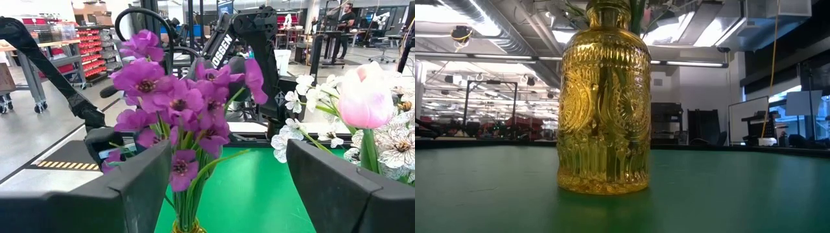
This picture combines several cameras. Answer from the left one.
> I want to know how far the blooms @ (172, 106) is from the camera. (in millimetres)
Roughly 157 mm from the viewpoint.
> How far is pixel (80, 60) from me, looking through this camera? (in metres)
Somewhere near 3.957 m.
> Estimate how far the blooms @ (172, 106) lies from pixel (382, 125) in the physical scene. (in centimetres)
Best guess: 15.4 cm.
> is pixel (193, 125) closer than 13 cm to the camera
nope
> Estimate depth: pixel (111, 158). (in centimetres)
26.1 cm.
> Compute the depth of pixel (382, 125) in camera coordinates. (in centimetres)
About 15.1 cm from the camera.
